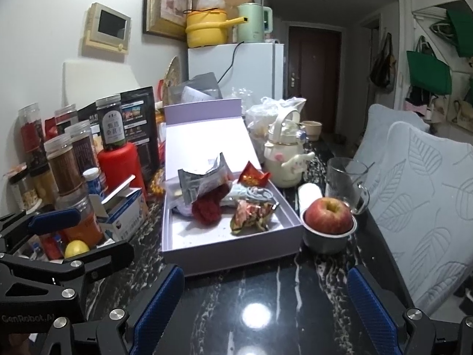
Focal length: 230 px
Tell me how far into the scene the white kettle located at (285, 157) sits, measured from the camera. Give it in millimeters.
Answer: 512 mm.
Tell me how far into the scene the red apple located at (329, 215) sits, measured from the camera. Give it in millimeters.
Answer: 337 mm.
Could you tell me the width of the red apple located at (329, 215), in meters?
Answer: 0.078 m.
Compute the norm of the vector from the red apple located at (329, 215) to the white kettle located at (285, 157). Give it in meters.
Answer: 0.220 m.
